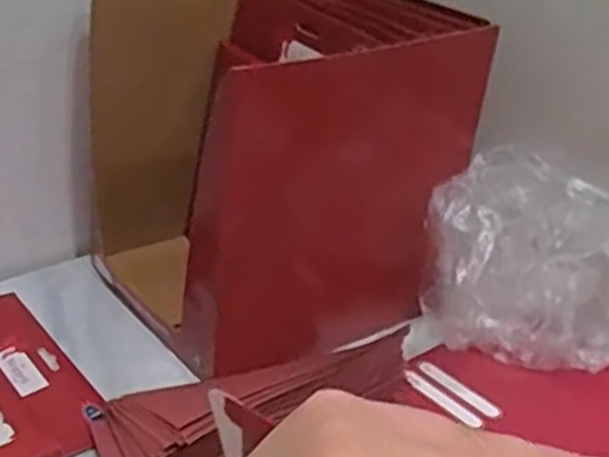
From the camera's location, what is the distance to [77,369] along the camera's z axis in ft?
1.875

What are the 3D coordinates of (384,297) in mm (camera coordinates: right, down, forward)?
(67, 59, 689)

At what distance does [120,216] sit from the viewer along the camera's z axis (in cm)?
68.4

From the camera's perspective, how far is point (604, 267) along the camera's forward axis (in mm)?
613

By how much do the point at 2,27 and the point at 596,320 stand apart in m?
0.482

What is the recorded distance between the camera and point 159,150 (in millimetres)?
677

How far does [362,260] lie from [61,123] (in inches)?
10.71

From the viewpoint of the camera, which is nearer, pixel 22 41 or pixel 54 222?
pixel 22 41

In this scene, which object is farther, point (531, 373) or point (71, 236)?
point (71, 236)

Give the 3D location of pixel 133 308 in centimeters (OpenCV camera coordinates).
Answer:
(-13.9, 6.5, 63.2)

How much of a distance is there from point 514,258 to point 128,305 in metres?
0.301

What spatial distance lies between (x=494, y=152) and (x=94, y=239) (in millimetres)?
342

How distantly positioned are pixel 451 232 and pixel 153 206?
27.5 centimetres

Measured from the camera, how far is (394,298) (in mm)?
690

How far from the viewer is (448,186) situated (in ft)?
1.825

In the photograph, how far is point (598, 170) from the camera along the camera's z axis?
0.616 meters

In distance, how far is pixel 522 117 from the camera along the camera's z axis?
65.0 cm

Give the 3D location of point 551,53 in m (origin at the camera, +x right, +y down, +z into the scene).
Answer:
(0.183, -0.131, 0.624)

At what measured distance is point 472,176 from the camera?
0.556 metres

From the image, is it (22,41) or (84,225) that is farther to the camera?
(84,225)

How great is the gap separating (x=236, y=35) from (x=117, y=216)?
0.187 metres
